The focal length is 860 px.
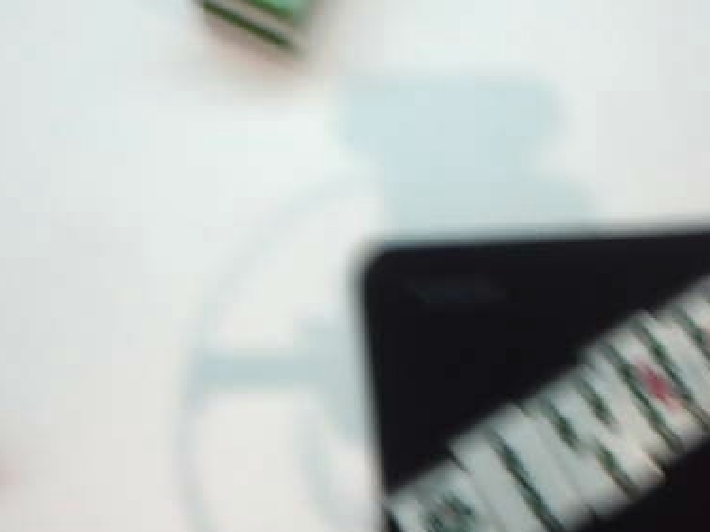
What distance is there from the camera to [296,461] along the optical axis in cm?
34.9

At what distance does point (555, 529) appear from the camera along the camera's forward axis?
0.327 metres

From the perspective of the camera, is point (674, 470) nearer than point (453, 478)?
No

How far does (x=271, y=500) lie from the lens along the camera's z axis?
346mm

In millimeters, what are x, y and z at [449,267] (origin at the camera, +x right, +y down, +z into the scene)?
(40, 1, 361)

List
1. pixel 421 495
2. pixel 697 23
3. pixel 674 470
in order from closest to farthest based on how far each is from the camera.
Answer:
pixel 421 495 → pixel 674 470 → pixel 697 23

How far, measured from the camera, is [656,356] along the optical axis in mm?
339

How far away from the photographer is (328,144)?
1.203 ft

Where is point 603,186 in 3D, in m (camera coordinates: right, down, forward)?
(0.108, -0.035, 0.372)

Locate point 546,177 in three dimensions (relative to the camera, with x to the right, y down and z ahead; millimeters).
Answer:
(83, -39, 371)

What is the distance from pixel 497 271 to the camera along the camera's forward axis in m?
0.362

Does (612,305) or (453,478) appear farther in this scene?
(612,305)

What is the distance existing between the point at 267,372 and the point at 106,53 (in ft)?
0.481

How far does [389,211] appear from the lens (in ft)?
1.196

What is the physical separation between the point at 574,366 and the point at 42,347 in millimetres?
218

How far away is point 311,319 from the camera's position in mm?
357

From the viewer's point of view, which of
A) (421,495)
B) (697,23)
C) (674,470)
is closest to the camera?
(421,495)

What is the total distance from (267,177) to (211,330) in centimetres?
6.8

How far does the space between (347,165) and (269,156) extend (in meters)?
0.033

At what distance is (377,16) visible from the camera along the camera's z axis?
375mm

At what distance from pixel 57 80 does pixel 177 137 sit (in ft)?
0.171

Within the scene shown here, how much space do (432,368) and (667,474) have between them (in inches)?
4.29

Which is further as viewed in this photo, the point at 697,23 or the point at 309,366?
the point at 697,23
